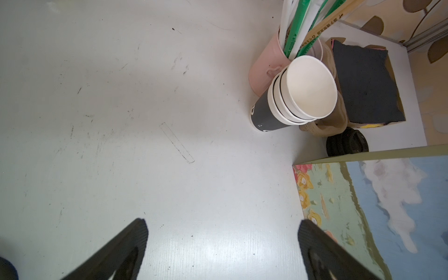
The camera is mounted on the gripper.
The side of the gripper that the pink holder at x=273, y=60 is on is the right.
To point right at the pink holder, the image-frame shift for the gripper is up.
In the gripper's forward direction, the gap from the tips to the pink holder measures 24 centimetres.
